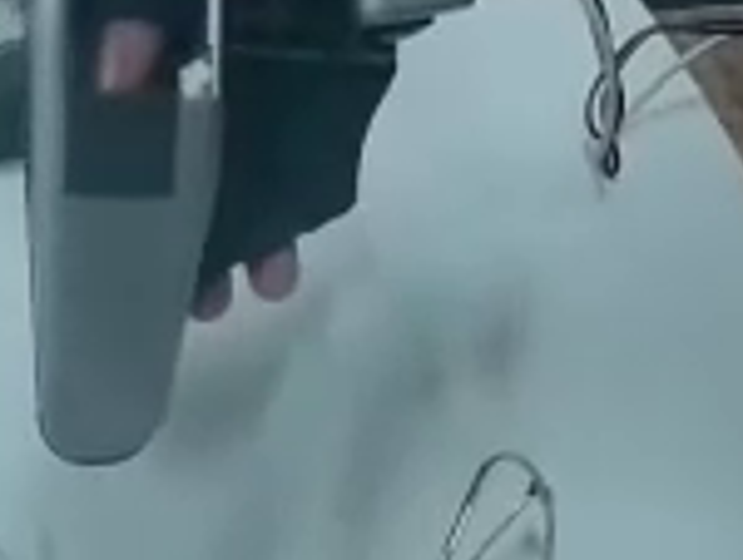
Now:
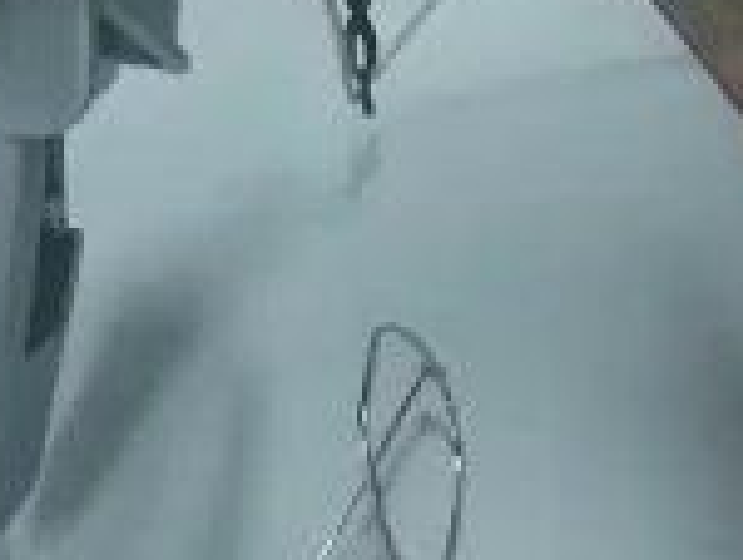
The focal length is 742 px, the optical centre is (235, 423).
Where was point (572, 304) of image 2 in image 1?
[585, 379]
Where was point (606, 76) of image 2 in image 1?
[637, 144]
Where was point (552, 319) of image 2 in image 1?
[565, 393]
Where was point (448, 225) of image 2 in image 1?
[474, 291]
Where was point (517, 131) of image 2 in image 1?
[547, 197]
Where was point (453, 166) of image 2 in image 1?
[483, 230]
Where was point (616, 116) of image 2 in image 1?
[644, 187]
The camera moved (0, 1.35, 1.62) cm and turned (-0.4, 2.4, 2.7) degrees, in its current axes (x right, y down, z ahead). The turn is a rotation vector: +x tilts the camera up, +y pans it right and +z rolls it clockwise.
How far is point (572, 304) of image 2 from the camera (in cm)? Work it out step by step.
Same point in image 1: (585, 379)
Lens distortion: too large to triangulate
Estimated depth ≈ 19.2 cm
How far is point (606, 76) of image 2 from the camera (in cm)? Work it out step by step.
Same point in image 1: (637, 144)
Lens distortion: too large to triangulate
Estimated depth ≈ 25.8 cm
